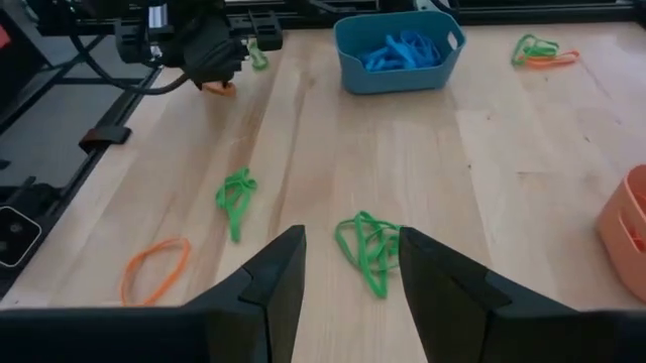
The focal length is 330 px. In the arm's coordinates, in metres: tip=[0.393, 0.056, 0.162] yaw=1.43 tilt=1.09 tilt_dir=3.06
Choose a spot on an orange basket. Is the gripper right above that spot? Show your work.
Orange basket: pixel (622, 217)
Going straight down, the gripper lands at: (364, 361)
Gap right in the image ≈ 0.201 m
Gap up in the image ≈ 0.085 m
Image right, in the arm's axes = (cos(yaw), sin(yaw)) = (cos(1.43), sin(1.43)) = (0.140, 0.990)
Image up, in the arm's axes = (-sin(yaw), cos(yaw)) = (-0.990, 0.140)
Move = gap right · image right + gap up · image up = 0.201 · (0.140, 0.990) + 0.085 · (-0.990, 0.140) = (-0.056, 0.211) m
New position = tip + move = (0.393, 0.056) + (-0.056, 0.211) = (0.337, 0.267) m
Distance to move = √((-0.056)² + 0.211²) = 0.218 m
Lined up (within 0.02 m)? 0.218 ≥ 0.02, so no
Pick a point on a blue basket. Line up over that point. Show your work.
Blue basket: pixel (361, 30)
Going straight down, the gripper lands at: (364, 361)
Gap right in the image ≈ 0.026 m
Gap up in the image ≈ 0.385 m
Image right, in the arm's axes = (cos(yaw), sin(yaw)) = (cos(1.43), sin(1.43)) = (0.140, 0.990)
Image up, in the arm's axes = (-sin(yaw), cos(yaw)) = (-0.990, 0.140)
Move = gap right · image right + gap up · image up = 0.026 · (0.140, 0.990) + 0.385 · (-0.990, 0.140) = (-0.378, 0.080) m
New position = tip + move = (0.393, 0.056) + (-0.378, 0.080) = (0.015, 0.136) m
Distance to move = √((-0.378)² + 0.080²) = 0.386 m
Already lined up (within 0.02 m)? 0.386 ≥ 0.02, so no
